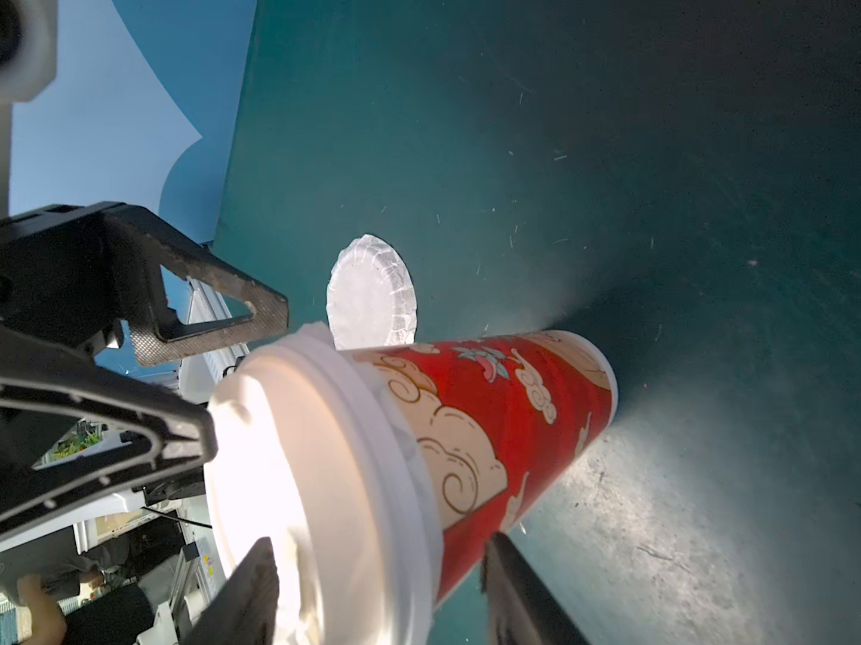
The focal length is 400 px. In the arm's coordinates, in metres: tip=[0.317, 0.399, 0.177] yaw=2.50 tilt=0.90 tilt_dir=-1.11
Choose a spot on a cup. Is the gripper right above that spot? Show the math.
Cup: pixel (397, 451)
Spot straight below the gripper: (373, 566)
Error right in the image ~ 0.007 m
Error up in the image ~ 0.028 m
Image right, in the arm's axes = (cos(yaw), sin(yaw)) = (cos(2.50), sin(2.50)) = (-0.801, 0.598)
Image up, in the arm's axes = (-sin(yaw), cos(yaw)) = (-0.598, -0.801)
Move = error right * image right + error up * image up = 0.007 * (-0.801, 0.598) + 0.028 * (-0.598, -0.801) = (-0.022, -0.018) m
Target = tip + move = (0.317, 0.399) + (-0.022, -0.018) = (0.295, 0.381) m
Distance to move = sqrt((-0.022)**2 + (-0.018)**2) = 0.028 m
Lined up (within 0.02 m)? 0.028 >= 0.02, so no
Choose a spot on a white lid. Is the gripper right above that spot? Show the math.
White lid: pixel (369, 287)
Spot straight below the gripper: (373, 566)
Error right in the image ~ -0.182 m
Error up in the image ~ 0.065 m
Image right, in the arm's axes = (cos(yaw), sin(yaw)) = (cos(2.50), sin(2.50)) = (-0.801, 0.598)
Image up, in the arm's axes = (-sin(yaw), cos(yaw)) = (-0.598, -0.801)
Move = error right * image right + error up * image up = -0.182 * (-0.801, 0.598) + 0.065 * (-0.598, -0.801) = (0.107, -0.161) m
Target = tip + move = (0.317, 0.399) + (0.107, -0.161) = (0.424, 0.238) m
Distance to move = sqrt(0.107**2 + (-0.161)**2) = 0.193 m
Lined up (within 0.02 m)? 0.193 >= 0.02, so no
